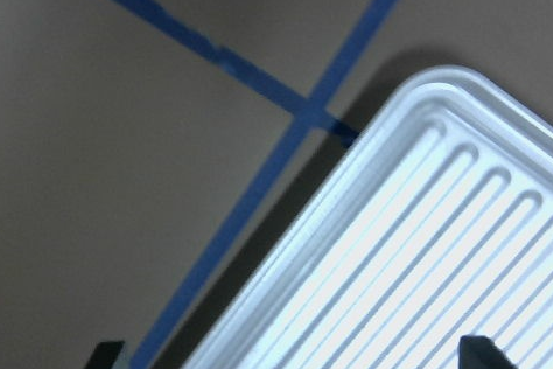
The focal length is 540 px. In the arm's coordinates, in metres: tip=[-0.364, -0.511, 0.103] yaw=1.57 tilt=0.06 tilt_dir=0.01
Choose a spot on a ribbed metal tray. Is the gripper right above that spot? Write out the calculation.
Ribbed metal tray: pixel (463, 220)
Going straight down, the gripper lands at: (273, 234)
Offset right in the picture ~ 0.091 m
Offset up in the picture ~ 0.007 m
Picture right, in the arm's axes = (cos(yaw), sin(yaw)) = (cos(1.57), sin(1.57)) = (0.001, 1.000)
Picture up, in the arm's axes = (-sin(yaw), cos(yaw)) = (-1.000, 0.001)
Move = offset right * picture right + offset up * picture up = 0.091 * (0.001, 1.000) + 0.007 * (-1.000, 0.001) = (-0.007, 0.091) m
Goal = tip + move = (-0.364, -0.511) + (-0.007, 0.091) = (-0.371, -0.420) m
Distance to move = sqrt((-0.007)**2 + 0.091**2) = 0.091 m
Lined up (within 0.02 m)? 0.091 >= 0.02, so no
